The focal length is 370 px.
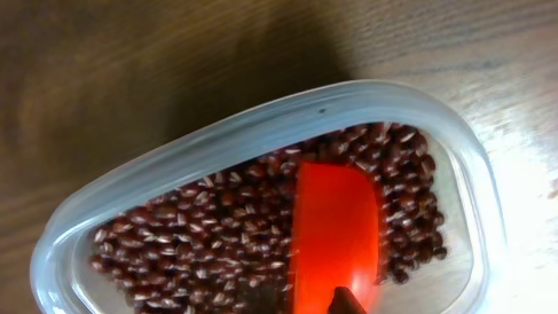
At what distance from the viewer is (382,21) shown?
16.1 centimetres

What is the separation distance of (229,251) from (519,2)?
0.165m

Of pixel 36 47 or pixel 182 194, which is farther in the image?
pixel 36 47

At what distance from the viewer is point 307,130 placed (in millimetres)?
105

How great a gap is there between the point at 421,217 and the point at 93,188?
0.123 meters

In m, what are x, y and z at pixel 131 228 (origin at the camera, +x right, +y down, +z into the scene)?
(-0.055, 0.027, 0.143)

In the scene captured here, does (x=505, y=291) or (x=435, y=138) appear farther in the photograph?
(x=505, y=291)

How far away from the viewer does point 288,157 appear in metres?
0.137

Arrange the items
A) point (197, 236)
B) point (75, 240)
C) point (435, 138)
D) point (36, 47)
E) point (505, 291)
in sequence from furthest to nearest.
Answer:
1. point (505, 291)
2. point (36, 47)
3. point (197, 236)
4. point (75, 240)
5. point (435, 138)

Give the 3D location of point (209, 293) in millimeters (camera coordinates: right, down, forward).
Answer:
(-30, 60, 163)

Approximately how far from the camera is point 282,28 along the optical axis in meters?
0.163

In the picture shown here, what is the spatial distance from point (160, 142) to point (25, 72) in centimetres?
6.4

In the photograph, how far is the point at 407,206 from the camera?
0.147 metres

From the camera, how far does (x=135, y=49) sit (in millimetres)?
169

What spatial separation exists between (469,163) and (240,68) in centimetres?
10.6

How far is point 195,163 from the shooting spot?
0.114 meters

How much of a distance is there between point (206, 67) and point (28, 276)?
6.59 inches

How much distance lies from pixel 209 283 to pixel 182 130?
2.88 inches

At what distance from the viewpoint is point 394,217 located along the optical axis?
15.1cm

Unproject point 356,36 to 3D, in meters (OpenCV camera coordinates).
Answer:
(0.035, -0.054, 0.164)

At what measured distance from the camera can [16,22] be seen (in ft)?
0.546

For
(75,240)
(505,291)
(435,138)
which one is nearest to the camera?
(435,138)
